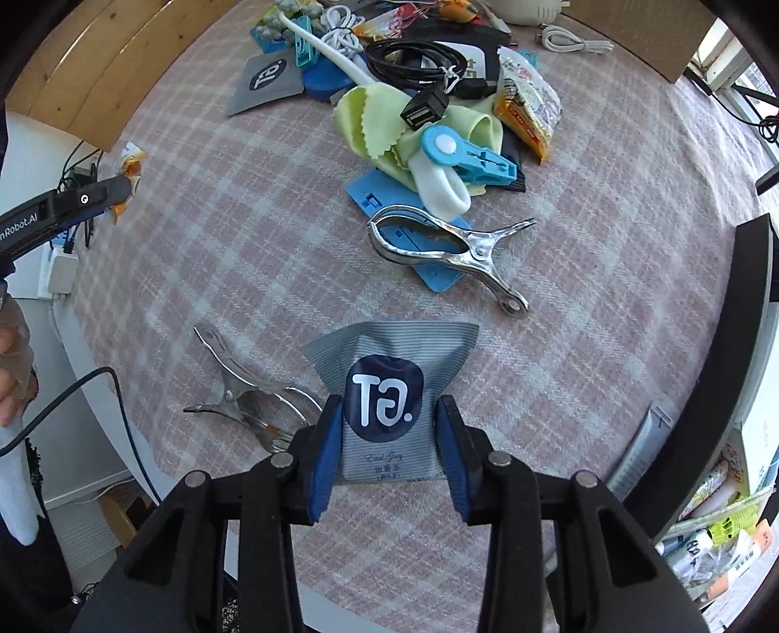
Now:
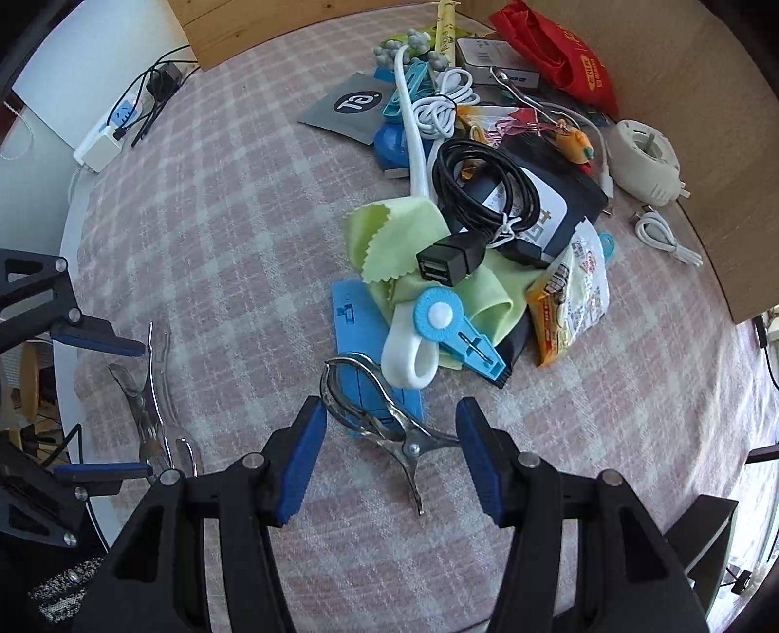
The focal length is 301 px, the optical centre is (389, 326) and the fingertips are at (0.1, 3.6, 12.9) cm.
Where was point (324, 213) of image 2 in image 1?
[301, 155]
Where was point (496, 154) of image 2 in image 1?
[407, 40]
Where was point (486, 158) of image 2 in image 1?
[401, 46]
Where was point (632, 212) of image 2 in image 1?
[533, 36]
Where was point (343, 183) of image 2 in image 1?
[301, 128]
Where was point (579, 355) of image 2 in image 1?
[564, 145]
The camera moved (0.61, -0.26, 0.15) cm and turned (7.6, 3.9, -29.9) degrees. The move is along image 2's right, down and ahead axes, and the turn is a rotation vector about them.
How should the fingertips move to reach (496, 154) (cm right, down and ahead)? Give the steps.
In image 1: (407, 40)
Lens distortion: too large to triangulate
Estimated depth ≈ 14.2 cm
Right of the camera ≈ 6.0 cm
Down from the camera ≈ -9.7 cm
Offset = (right, down, depth) - fingertips = (6.0, -9.7, 14.2) - (0.1, 3.6, 12.9) = (5.9, -13.3, 1.3) cm
If I closed now, would that point be between the fingertips? no
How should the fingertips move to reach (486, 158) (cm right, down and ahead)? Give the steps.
In image 1: (401, 46)
Lens distortion: too large to triangulate
Estimated depth ≈ 14.4 cm
Right of the camera ≈ 5.5 cm
Down from the camera ≈ -9.5 cm
Offset = (right, down, depth) - fingertips = (5.5, -9.5, 14.4) - (0.1, 3.6, 12.9) = (5.4, -13.1, 1.5) cm
If I closed now, would that point be between the fingertips? no
